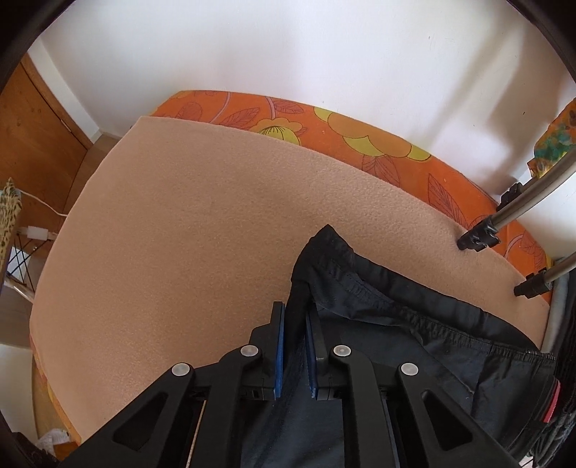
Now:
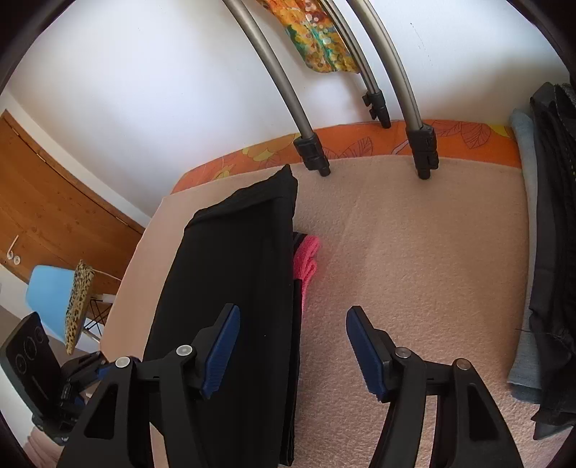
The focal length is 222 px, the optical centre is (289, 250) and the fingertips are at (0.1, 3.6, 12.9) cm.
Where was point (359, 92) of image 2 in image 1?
[505, 172]
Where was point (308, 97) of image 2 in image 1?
[467, 134]
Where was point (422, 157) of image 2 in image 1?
[528, 288]
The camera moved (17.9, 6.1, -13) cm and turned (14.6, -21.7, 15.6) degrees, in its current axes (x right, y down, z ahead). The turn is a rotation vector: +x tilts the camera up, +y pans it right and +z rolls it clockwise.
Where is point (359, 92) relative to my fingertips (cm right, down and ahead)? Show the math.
Same point in image 1: (505, 172)
Lens distortion: too large to triangulate
Depth: about 20.9 cm
Right of the camera: about 8.4 cm
Down from the camera: about -19.1 cm
From the fingertips = (right, down, depth) - fingertips = (8.4, -19.1, 20.9) - (0.1, 3.6, 12.9) = (8.3, -22.7, 8.0) cm
Would closing now pinch that exact spot? no
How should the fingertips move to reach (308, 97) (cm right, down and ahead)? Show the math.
Same point in image 1: (467, 134)
Lens distortion: too large to triangulate
Depth: about 24.6 cm
Right of the camera: about 2.5 cm
Down from the camera: about -20.6 cm
From the fingertips = (right, down, depth) - fingertips = (2.5, -20.6, 24.6) - (0.1, 3.6, 12.9) = (2.4, -24.2, 11.7) cm
Would closing now pinch that exact spot? no
